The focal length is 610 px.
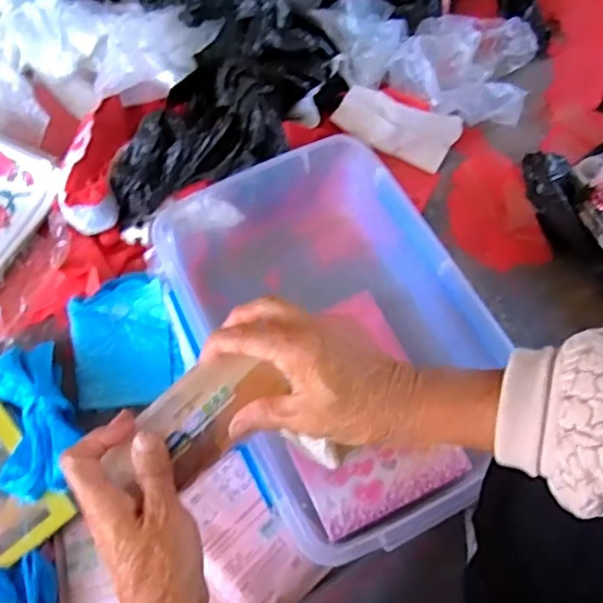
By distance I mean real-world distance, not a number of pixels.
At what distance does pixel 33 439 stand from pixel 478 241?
513mm

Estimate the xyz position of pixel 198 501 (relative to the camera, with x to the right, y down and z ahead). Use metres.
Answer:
(-0.093, 0.180, 0.553)

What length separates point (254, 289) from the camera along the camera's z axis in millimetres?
677

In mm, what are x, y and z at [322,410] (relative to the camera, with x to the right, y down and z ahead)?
(12, 61, 344)

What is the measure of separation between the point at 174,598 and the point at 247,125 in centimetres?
45.6

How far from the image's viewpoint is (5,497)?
1.865ft

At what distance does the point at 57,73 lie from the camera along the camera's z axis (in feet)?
2.61

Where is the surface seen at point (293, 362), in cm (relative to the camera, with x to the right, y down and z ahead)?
(-0.5, 3.4, 34.5)

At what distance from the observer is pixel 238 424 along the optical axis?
0.37 m

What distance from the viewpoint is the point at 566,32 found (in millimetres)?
821

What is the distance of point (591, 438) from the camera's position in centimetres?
29.0

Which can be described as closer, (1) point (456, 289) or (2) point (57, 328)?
(1) point (456, 289)

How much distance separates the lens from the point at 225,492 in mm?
563

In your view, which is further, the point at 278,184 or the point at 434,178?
the point at 434,178

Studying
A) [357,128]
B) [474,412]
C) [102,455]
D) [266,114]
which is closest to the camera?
[474,412]

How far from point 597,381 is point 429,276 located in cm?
31.0

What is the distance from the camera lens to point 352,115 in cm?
72.3

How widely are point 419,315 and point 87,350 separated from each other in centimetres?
35.3

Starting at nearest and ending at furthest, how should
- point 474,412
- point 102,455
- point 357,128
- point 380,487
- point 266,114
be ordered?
1. point 474,412
2. point 102,455
3. point 380,487
4. point 266,114
5. point 357,128

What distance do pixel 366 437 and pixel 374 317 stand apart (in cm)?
28.1

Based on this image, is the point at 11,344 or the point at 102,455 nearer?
the point at 102,455

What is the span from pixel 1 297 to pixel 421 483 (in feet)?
1.52

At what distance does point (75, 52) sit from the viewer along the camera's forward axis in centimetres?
79.1
